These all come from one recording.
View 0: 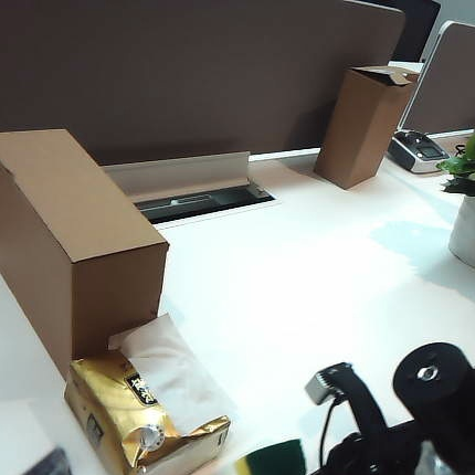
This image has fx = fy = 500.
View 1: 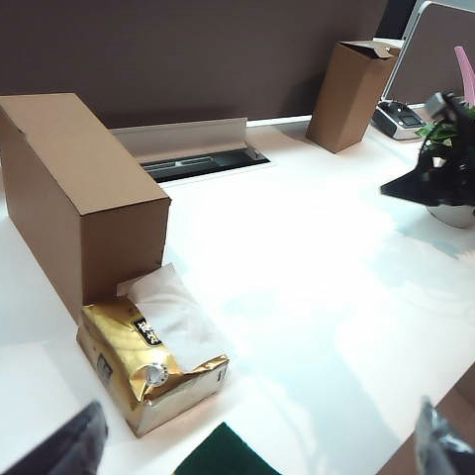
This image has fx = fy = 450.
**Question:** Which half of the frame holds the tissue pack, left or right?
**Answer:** left

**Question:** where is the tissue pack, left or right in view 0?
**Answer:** left

